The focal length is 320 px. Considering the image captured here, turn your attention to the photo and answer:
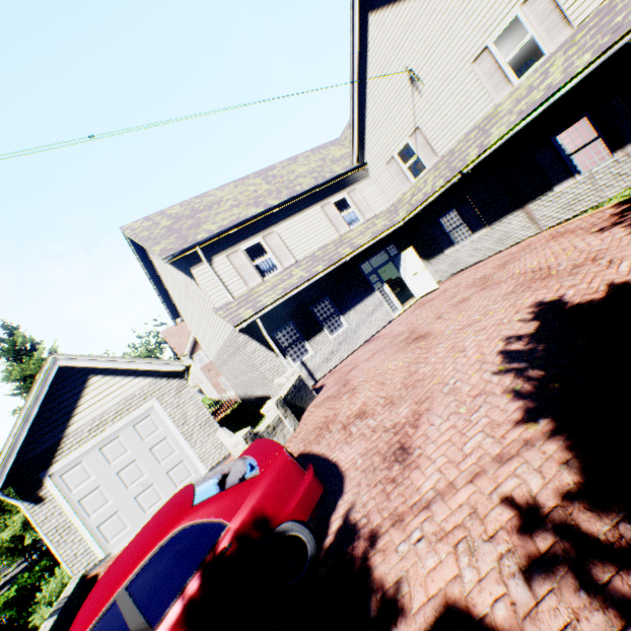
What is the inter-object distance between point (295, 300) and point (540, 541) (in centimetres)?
1142

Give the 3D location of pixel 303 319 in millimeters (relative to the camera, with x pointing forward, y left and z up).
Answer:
(13270, 482, -150)

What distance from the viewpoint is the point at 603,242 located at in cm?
639

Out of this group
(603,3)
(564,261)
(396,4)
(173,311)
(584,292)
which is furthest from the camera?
(173,311)

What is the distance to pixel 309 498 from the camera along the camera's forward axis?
12.9ft

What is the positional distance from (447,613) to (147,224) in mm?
17404

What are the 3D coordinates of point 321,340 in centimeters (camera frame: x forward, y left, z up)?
(1332, -22, -103)

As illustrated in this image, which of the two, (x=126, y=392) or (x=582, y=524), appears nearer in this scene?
(x=582, y=524)

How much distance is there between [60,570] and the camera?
361 inches

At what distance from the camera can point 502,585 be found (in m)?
2.35

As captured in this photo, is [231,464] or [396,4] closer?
[231,464]

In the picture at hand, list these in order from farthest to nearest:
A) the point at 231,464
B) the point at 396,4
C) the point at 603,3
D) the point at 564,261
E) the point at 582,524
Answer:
the point at 396,4 > the point at 603,3 > the point at 564,261 > the point at 231,464 > the point at 582,524

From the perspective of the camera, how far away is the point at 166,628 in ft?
10.1

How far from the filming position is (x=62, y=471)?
9.37 metres

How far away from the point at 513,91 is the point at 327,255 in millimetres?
7968

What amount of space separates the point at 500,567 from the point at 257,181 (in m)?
18.7

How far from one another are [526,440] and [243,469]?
327cm

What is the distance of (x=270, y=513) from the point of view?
3692mm

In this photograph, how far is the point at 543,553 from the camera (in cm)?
235

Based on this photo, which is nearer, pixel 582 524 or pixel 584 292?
pixel 582 524

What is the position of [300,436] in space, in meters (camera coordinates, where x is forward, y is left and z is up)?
(7.25, 0.33, -2.72)

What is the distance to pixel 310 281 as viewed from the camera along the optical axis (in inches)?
479

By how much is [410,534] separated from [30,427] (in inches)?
436
